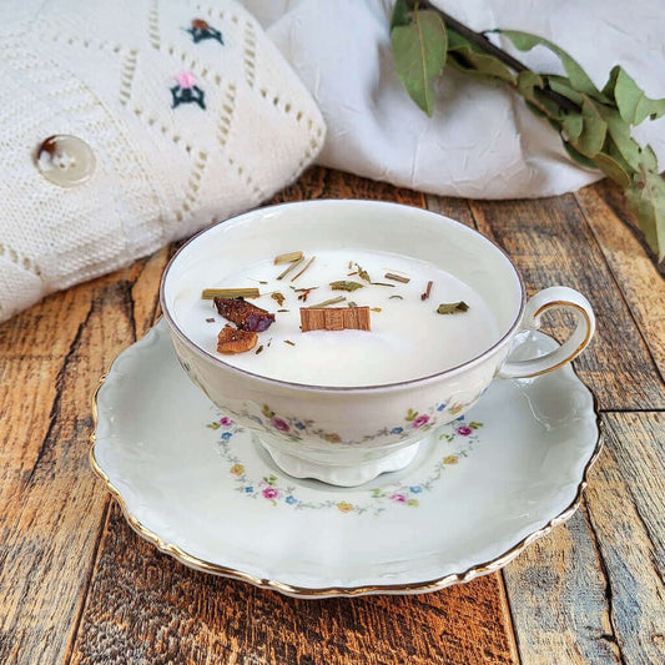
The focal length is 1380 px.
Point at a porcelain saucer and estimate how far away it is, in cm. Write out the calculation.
Position in the image: (334, 524)
Endpoints: (95, 468), (578, 490)
Apparent size = √((578 − 95)² + (490 − 468)²) = 484 px
True size ≈ 13.6 cm
Distance from the camera = focal length × true size / apparent size = 1380 × 13.6 / 484 = 38.8 cm
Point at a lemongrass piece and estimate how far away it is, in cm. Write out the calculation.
Position in the image: (230, 293)
Endpoints: (201, 293), (260, 293)
Apparent size = 260 − 201 = 59 px
True size ≈ 1.8 cm
Distance from the camera = focal length × true size / apparent size = 1380 × 1.8 / 59 = 42.1 cm
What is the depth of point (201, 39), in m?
0.534
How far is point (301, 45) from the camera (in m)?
0.575
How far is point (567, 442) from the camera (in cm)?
39.9
